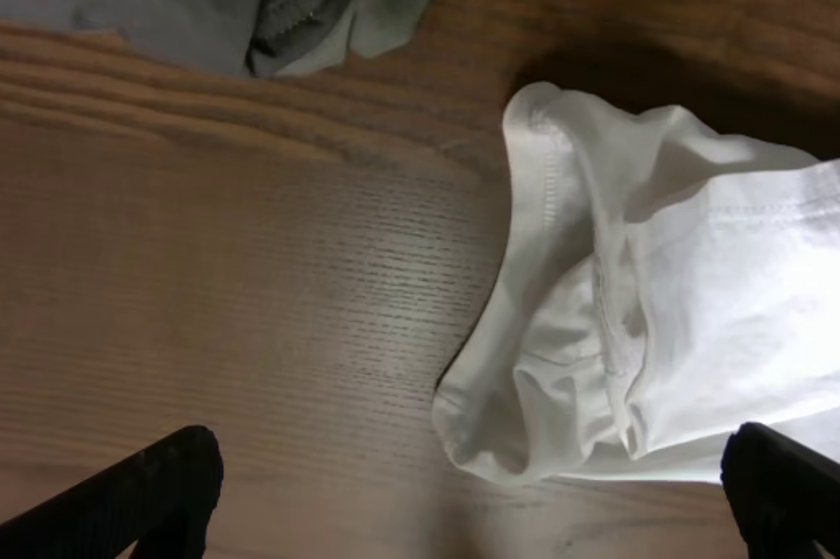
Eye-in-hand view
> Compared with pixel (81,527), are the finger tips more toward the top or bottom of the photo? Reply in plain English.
The finger tips are closer to the top edge than pixel (81,527).
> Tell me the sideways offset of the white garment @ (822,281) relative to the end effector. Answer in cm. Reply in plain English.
The side offset from the fingertips to the white garment @ (822,281) works out to 14.2 centimeters to the right.
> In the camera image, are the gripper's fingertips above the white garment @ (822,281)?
No.
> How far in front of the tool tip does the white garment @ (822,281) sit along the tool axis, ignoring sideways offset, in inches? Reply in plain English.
To be level with the white garment @ (822,281), the gripper must still advance 4.7 inches.
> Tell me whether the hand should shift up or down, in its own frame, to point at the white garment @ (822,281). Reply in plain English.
In the gripper's frame, the vertical direction toward the white garment @ (822,281) is down.
